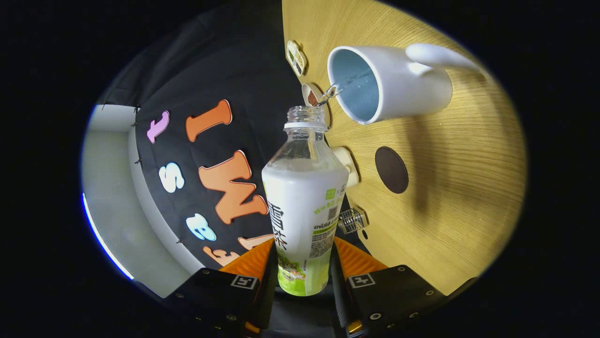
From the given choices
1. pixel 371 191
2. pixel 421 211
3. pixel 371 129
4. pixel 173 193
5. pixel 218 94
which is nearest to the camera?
pixel 421 211

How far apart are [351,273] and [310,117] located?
121mm

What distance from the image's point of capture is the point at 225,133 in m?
0.66

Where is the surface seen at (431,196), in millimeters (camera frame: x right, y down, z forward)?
(227, 45, 200)

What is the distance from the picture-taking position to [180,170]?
0.69 m

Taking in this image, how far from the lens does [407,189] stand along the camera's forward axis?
0.869ft

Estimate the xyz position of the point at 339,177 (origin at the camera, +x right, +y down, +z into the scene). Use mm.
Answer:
(20, 2, 86)

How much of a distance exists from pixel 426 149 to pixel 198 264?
5.397 feet

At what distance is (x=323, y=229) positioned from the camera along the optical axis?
3.77 inches

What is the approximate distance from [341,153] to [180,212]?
1044 mm

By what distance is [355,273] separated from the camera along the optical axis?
0.08 meters

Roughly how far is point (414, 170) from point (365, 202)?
0.28 meters

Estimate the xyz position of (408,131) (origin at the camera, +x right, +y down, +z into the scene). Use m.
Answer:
(0.174, -0.082, 0.203)

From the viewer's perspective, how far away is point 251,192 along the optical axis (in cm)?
70.9

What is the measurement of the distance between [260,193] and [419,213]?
2.126 ft

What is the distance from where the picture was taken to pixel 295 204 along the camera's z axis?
0.278 feet

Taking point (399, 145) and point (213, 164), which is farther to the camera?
point (213, 164)

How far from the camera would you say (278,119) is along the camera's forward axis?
656mm

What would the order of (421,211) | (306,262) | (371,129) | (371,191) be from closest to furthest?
(306,262) → (421,211) → (371,129) → (371,191)

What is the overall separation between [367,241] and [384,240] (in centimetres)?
20.5

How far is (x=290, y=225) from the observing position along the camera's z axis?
0.09 meters

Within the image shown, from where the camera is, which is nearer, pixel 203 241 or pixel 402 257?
pixel 402 257

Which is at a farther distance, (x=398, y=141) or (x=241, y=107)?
(x=241, y=107)
